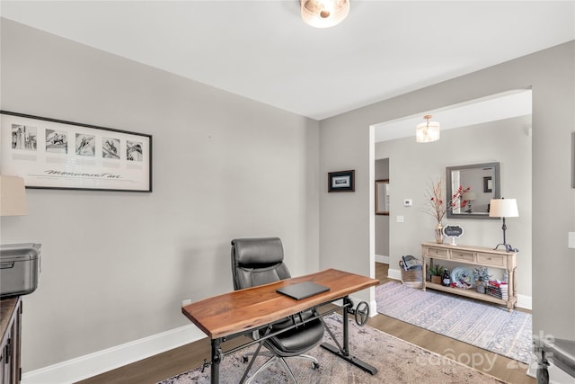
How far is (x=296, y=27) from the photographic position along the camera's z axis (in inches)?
75.0

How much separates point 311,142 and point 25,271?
325cm

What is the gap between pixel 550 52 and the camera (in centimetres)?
212

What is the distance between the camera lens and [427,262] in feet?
14.5

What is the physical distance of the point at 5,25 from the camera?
183 cm

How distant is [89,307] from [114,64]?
2.00m

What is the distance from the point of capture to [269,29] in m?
1.93

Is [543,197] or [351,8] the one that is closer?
[351,8]

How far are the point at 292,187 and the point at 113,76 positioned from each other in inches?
88.8

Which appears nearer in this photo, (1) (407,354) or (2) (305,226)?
(1) (407,354)

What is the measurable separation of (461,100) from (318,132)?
1873 mm

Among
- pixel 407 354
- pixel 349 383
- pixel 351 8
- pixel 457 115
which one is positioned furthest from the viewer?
pixel 457 115

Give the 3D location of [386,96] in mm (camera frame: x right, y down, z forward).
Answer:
(1158, -1111, 3119)

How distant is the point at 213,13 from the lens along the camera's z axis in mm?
1774

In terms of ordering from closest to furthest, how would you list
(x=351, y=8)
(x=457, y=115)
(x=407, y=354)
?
(x=351, y=8) → (x=407, y=354) → (x=457, y=115)

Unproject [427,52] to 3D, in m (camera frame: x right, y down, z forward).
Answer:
(1.16, -1.15, 2.22)

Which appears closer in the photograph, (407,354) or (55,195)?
(55,195)

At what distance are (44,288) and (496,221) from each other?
511 cm

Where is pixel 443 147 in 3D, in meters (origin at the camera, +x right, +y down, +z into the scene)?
(2.54, -0.73, 4.36)

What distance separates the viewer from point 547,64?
213 centimetres

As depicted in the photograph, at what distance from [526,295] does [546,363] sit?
8.48 ft

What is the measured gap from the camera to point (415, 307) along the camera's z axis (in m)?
3.51

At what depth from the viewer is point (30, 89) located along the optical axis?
193cm
